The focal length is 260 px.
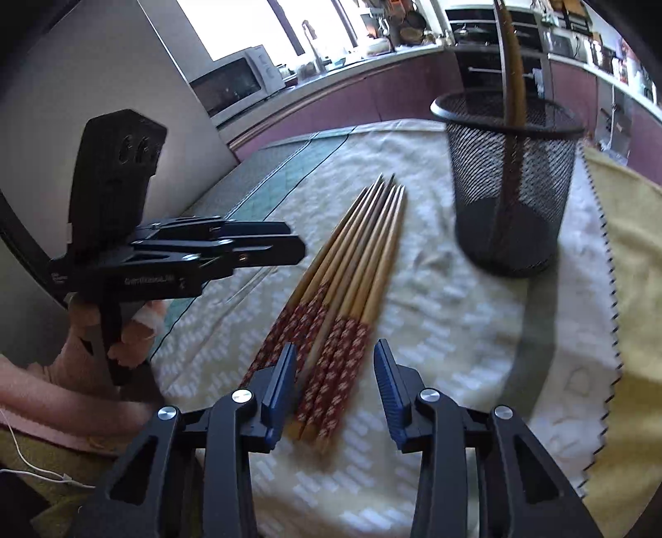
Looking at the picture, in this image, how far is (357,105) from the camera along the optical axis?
0.873 m

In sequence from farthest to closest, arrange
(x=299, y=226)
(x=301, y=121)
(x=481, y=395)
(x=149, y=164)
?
(x=301, y=121)
(x=299, y=226)
(x=149, y=164)
(x=481, y=395)

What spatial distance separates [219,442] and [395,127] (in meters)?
0.398

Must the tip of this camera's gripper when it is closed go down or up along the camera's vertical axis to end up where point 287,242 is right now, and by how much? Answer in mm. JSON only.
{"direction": "up", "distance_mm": 64}

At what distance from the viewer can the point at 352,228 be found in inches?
8.48

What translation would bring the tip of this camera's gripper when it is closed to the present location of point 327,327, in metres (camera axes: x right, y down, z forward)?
(-0.005, -0.009, 0.036)

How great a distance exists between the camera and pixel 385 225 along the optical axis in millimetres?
203

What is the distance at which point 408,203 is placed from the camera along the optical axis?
21.4 centimetres

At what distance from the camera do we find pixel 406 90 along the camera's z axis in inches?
43.38

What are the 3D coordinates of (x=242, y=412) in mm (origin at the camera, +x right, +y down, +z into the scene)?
(-29, 41, 71)

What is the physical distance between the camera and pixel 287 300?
0.645 ft

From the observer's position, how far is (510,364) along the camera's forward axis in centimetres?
10.4

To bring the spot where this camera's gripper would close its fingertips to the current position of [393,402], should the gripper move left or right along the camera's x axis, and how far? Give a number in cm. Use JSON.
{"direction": "right", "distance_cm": 2.0}

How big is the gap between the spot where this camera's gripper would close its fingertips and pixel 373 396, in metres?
0.032

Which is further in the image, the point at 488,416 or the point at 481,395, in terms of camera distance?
the point at 481,395

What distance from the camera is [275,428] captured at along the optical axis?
0.072 m

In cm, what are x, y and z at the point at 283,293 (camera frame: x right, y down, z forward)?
(-4.0, 0.6, 20.3)

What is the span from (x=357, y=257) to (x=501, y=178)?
120 millimetres

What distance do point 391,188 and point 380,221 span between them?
52mm

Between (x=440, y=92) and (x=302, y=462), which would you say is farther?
(x=440, y=92)

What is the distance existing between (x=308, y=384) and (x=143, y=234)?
0.468 feet

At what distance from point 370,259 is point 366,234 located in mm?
29

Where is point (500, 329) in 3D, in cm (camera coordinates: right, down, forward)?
(9.2, 2.4, 11.7)

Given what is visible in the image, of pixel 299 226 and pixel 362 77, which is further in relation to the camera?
pixel 362 77

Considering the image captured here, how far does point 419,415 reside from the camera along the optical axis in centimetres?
7.2

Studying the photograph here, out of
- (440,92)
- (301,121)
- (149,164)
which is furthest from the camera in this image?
(440,92)

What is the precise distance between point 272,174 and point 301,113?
20.30 inches
